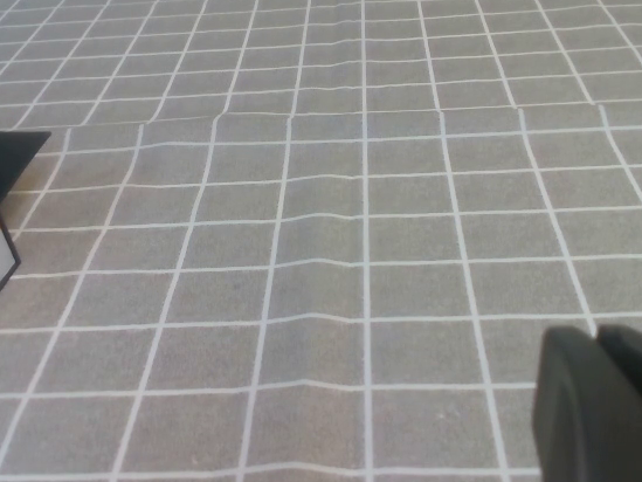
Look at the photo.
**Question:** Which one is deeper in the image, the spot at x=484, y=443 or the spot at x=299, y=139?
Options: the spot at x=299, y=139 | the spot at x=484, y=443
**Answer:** the spot at x=299, y=139

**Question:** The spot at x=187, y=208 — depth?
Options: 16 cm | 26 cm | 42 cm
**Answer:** 42 cm

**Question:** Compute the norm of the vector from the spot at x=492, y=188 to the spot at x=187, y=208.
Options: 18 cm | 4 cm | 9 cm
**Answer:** 18 cm

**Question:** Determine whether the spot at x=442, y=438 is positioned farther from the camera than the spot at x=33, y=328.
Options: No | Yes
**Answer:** No

